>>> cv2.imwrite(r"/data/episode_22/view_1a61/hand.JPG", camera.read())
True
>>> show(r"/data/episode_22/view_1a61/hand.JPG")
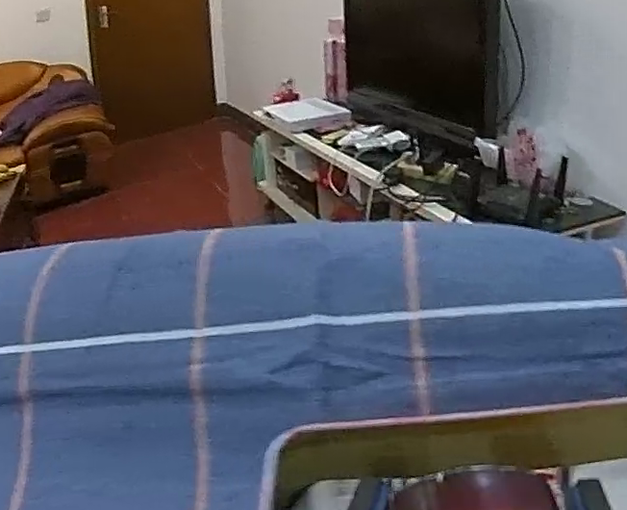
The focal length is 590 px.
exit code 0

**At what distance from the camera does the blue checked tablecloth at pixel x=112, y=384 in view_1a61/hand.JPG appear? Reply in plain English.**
Depth: 23.9 centimeters.

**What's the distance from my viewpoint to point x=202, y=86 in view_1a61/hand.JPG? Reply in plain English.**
Roughly 424.3 centimeters from the viewpoint.

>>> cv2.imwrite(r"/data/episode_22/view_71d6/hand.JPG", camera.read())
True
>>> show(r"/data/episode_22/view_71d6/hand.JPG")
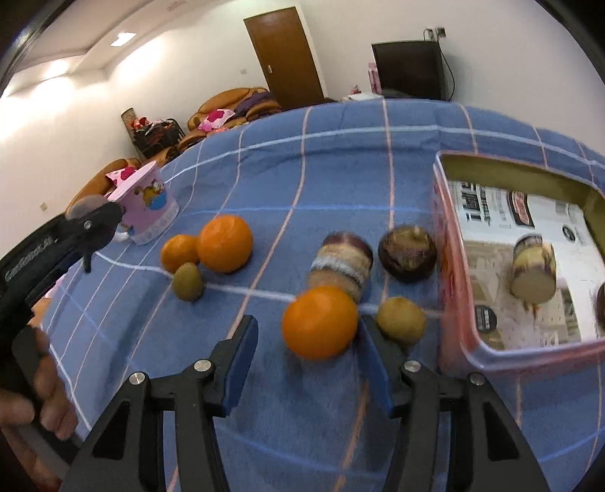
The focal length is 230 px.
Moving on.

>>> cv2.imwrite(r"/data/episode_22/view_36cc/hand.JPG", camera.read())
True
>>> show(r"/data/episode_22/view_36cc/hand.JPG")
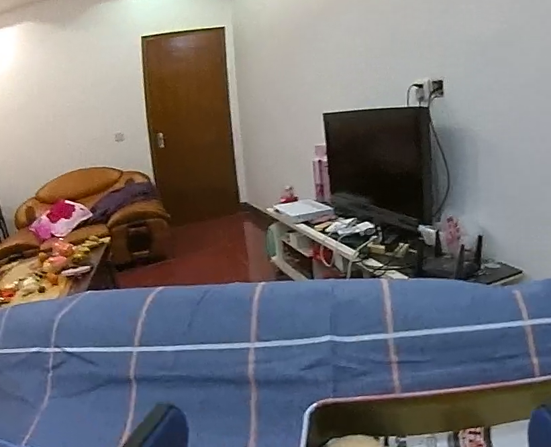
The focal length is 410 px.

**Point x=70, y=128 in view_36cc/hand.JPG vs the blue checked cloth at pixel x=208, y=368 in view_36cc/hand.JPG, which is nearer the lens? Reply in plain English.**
Looks like the blue checked cloth at pixel x=208, y=368 in view_36cc/hand.JPG.

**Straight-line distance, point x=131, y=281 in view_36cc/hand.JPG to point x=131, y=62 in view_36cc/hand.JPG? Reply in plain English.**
They're about 233.2 centimeters apart.

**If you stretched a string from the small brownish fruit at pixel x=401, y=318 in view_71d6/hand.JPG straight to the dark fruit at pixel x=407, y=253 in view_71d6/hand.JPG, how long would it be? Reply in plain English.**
About 4.4 centimeters apart.

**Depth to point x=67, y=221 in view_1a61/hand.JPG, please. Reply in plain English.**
Point x=67, y=221 in view_1a61/hand.JPG sits about 287.0 centimeters away.

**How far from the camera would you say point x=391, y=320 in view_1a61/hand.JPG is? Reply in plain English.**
Depth: 22.8 centimeters.

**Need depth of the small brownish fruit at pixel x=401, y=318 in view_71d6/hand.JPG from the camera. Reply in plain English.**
Close to 9.7 centimeters.

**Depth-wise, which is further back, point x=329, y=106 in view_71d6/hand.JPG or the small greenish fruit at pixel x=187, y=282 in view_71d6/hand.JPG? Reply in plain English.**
That's point x=329, y=106 in view_71d6/hand.JPG.

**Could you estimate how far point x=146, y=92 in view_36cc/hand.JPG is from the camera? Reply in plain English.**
398.3 centimeters.

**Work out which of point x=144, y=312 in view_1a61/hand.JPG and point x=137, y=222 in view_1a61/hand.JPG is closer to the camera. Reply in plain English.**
Point x=144, y=312 in view_1a61/hand.JPG is closer to the camera.

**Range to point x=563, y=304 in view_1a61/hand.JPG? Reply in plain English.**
That's 21.7 centimeters.

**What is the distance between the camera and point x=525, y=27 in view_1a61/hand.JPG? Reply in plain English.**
Somewhere near 139.8 centimeters.

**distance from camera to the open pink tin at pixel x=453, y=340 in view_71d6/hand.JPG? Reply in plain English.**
It's roughly 8.0 centimeters from the lens.

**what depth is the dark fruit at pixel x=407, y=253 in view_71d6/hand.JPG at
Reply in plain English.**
Around 12.4 centimeters.

